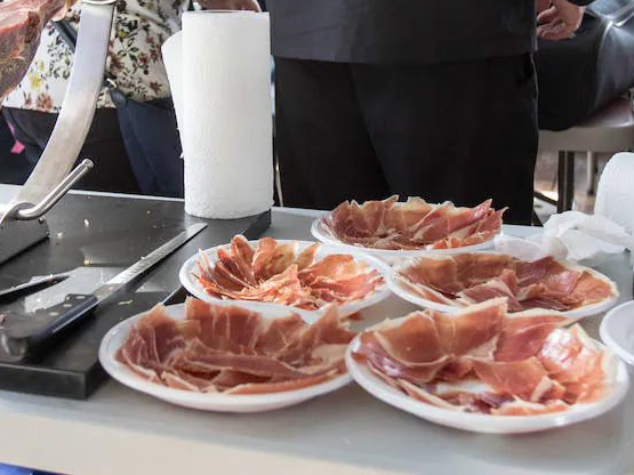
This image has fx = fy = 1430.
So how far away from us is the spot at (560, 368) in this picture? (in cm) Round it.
114
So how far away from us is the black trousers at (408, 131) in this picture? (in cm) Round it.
199
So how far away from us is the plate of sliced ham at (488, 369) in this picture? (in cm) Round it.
113
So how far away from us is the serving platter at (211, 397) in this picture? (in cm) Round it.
112
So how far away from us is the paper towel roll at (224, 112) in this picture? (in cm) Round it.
159
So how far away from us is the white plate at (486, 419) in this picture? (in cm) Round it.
108
